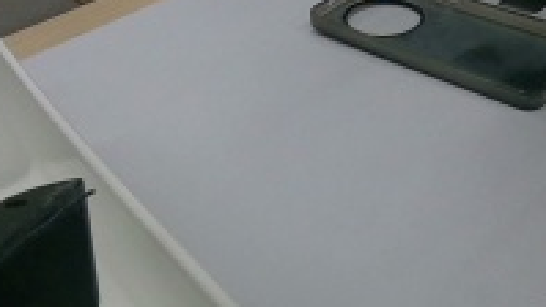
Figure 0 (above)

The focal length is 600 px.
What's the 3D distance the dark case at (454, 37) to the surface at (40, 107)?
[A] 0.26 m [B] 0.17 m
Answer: [A] 0.26 m
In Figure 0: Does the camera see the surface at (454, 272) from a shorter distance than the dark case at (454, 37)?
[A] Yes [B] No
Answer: [A] Yes
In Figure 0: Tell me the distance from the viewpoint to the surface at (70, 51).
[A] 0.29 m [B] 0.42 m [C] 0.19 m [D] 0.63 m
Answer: [B] 0.42 m
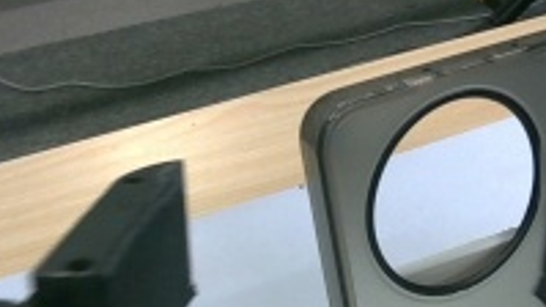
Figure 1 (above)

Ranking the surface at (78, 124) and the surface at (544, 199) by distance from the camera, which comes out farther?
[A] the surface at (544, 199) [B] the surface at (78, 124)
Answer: [B] the surface at (78, 124)
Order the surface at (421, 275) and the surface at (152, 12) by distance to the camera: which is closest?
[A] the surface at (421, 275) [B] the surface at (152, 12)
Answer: [A] the surface at (421, 275)
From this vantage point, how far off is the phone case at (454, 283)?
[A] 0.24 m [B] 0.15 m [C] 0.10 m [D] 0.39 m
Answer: [B] 0.15 m
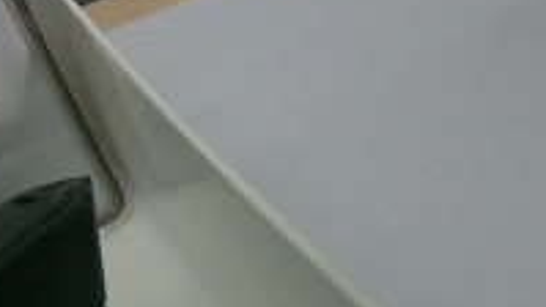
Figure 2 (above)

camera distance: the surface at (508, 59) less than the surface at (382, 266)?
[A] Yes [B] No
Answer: [B] No
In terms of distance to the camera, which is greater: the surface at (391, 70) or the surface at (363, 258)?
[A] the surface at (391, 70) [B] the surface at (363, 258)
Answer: [A] the surface at (391, 70)
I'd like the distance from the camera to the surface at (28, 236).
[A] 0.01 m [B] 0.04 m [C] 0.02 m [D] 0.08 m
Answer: [D] 0.08 m
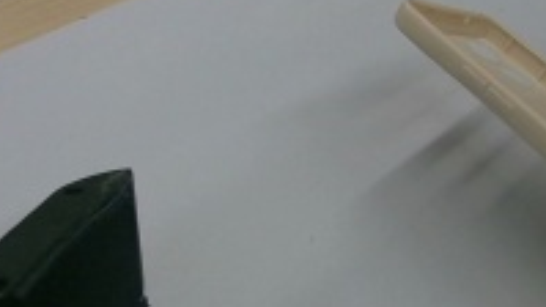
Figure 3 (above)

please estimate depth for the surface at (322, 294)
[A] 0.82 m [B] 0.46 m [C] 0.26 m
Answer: [C] 0.26 m
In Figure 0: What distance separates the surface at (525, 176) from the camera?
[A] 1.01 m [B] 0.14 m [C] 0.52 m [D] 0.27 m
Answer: [D] 0.27 m
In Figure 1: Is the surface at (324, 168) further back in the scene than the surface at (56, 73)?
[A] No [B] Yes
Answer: [A] No
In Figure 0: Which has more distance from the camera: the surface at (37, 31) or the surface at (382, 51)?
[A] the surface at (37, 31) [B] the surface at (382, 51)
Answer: [A] the surface at (37, 31)
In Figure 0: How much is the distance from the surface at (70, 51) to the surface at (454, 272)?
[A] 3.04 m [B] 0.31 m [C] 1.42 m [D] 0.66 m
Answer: [B] 0.31 m
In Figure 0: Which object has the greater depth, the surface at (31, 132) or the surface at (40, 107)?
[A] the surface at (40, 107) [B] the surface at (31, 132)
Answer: [B] the surface at (31, 132)
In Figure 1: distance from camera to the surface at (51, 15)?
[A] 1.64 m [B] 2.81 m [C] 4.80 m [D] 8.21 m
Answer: [A] 1.64 m
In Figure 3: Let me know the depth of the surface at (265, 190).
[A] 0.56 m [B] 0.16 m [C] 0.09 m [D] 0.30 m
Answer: [D] 0.30 m
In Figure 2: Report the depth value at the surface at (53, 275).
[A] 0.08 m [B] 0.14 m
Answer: [A] 0.08 m
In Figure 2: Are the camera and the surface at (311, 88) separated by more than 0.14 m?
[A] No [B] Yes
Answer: [B] Yes
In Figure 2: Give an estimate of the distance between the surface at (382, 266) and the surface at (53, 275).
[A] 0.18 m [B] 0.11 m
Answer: [A] 0.18 m
